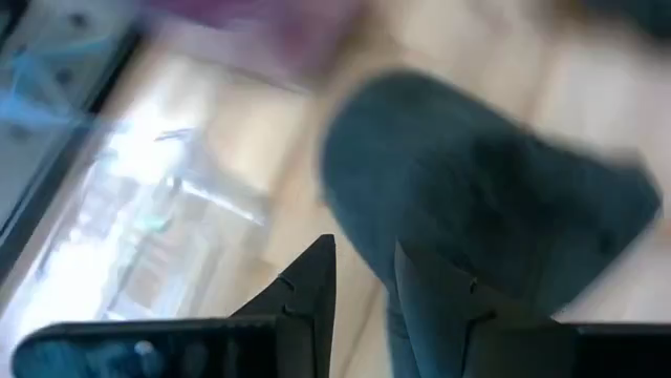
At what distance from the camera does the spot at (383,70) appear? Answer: 31.0 centimetres.
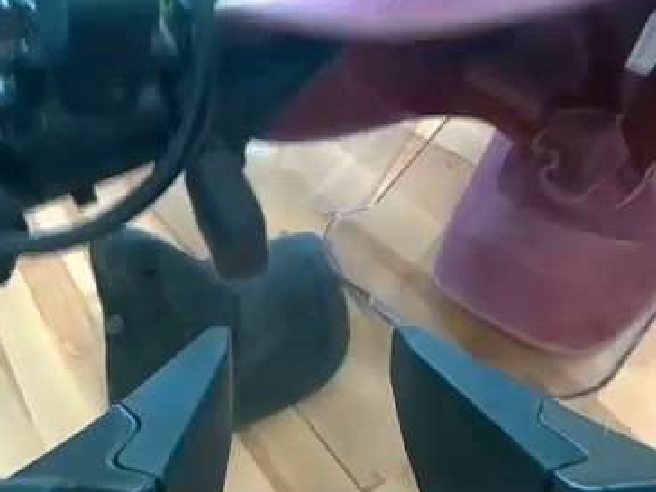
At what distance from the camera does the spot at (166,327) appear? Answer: 42.6 centimetres.
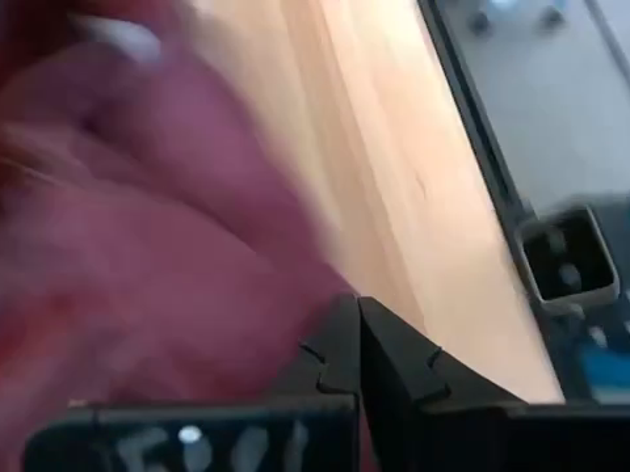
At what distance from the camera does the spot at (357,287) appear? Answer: 22.1 centimetres.
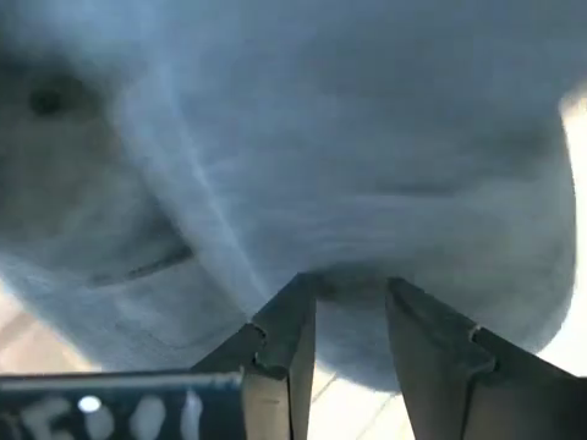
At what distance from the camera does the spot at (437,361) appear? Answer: 7.0 centimetres.
